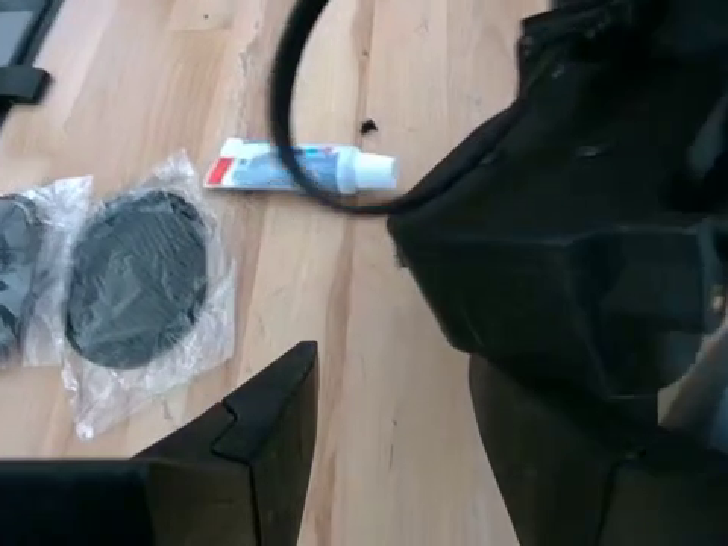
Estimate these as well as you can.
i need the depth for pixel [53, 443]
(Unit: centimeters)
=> 21.2cm
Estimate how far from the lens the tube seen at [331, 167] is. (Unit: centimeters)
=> 24.0cm
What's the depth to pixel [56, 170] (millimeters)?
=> 282mm
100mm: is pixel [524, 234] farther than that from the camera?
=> No
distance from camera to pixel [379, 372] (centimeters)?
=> 21.3cm
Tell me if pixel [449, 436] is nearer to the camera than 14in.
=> Yes
